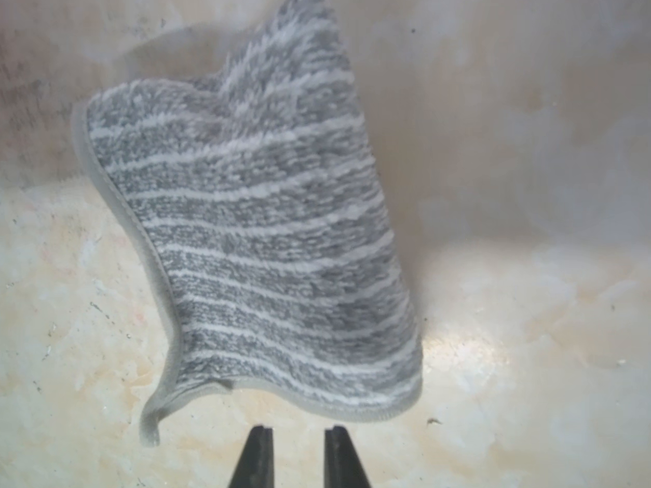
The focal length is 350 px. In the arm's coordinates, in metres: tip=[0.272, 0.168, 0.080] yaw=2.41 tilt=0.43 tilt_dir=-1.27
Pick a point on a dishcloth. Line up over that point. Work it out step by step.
Dishcloth: at (227, 164)
Where the gripper would land: (340, 371)
Error right in the picture ≈ -0.036 m
Error up in the picture ≈ 0.063 m
Picture right, in the arm's axes = (cos(yaw), sin(yaw)) = (cos(2.41), sin(2.41)) = (-0.744, 0.668)
Picture up, in the arm's axes = (-sin(yaw), cos(yaw)) = (-0.668, -0.744)
Move = error right × picture right + error up × picture up = -0.036 × (-0.744, 0.668) + 0.063 × (-0.668, -0.744) = (-0.015, -0.071) m
Target = tip + move = (0.272, 0.168) + (-0.015, -0.071) = (0.257, 0.097) m
Distance to move = √((-0.015)² + (-0.071)²) = 0.073 m
Lined up to begin with (within 0.02 m)? 0.073 ≥ 0.02, so no
